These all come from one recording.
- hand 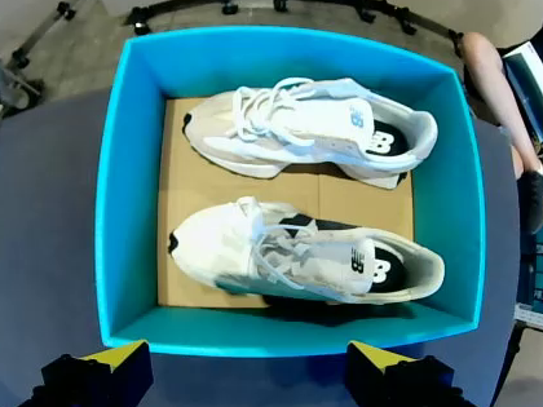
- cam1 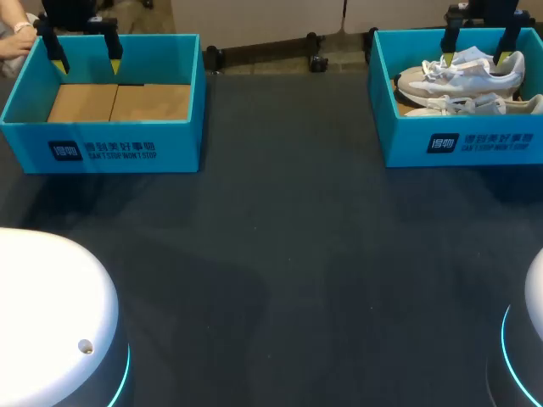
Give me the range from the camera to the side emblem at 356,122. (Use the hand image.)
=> 0.264 metres.
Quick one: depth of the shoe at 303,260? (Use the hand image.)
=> 0.240 metres.
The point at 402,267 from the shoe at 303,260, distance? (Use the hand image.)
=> 0.144 metres.
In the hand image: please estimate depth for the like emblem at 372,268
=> 0.230 metres.
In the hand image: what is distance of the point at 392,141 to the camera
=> 0.322 metres.
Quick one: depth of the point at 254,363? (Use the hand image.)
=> 0.314 metres.
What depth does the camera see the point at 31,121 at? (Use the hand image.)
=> 0.338 metres.
